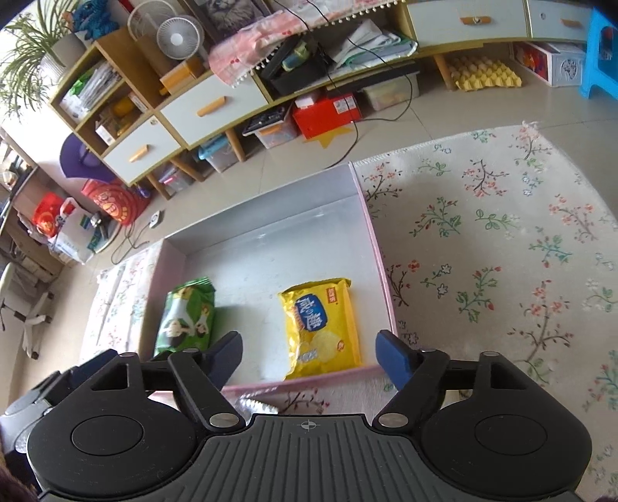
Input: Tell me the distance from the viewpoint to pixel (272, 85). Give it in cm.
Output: 82.4
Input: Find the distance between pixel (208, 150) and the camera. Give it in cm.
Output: 104.7
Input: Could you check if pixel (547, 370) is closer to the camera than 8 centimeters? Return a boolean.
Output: False
